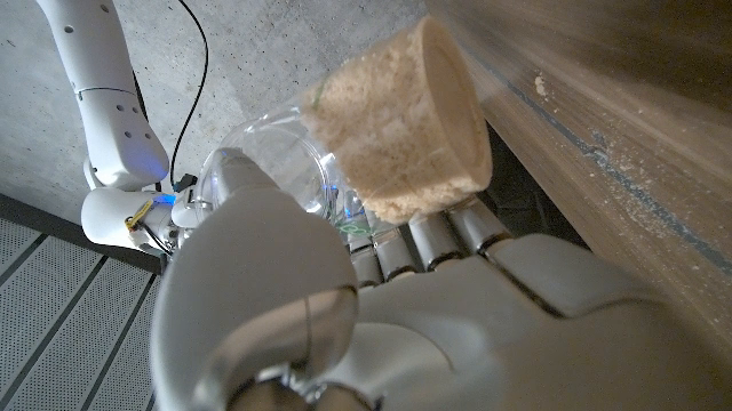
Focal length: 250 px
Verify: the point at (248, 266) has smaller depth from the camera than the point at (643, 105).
yep

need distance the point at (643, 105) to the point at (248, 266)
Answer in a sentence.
Measured point to point, the point at (643, 105) and the point at (248, 266) are 244 millimetres apart.

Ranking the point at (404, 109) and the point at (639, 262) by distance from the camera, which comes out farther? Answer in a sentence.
As for the point at (404, 109) and the point at (639, 262), the farther away is the point at (639, 262).

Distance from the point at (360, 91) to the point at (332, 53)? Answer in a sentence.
As the crow flies, the point at (332, 53) to the point at (360, 91) is 784 millimetres.

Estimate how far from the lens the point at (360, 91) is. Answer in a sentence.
Seen from the camera, the point at (360, 91) lies at a depth of 89 millimetres.

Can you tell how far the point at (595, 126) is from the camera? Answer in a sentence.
Seen from the camera, the point at (595, 126) lies at a depth of 227 millimetres.

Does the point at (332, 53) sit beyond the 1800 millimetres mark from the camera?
nope

